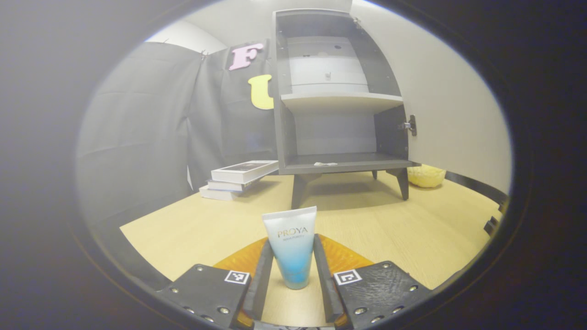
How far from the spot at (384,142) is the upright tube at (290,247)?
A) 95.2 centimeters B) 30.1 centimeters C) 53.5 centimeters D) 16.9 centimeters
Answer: C)
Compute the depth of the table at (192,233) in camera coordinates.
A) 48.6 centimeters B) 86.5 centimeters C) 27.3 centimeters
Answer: C)
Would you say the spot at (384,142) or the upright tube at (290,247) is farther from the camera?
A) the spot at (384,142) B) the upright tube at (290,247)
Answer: A)
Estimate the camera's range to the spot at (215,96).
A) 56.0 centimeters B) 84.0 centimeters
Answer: B)
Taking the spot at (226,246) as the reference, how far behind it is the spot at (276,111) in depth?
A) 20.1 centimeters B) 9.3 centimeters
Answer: B)
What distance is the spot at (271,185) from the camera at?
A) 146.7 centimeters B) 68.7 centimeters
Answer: B)
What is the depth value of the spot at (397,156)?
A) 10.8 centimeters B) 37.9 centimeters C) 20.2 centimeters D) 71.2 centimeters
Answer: B)
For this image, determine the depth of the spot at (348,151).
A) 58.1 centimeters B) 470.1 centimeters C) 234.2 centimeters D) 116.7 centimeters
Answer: A)
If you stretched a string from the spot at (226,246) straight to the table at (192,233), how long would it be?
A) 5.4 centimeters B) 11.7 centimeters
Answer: B)
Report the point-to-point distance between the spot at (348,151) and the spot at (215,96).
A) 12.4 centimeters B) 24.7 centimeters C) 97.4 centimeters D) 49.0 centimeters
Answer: C)
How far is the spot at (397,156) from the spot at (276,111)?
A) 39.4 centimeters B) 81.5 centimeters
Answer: A)
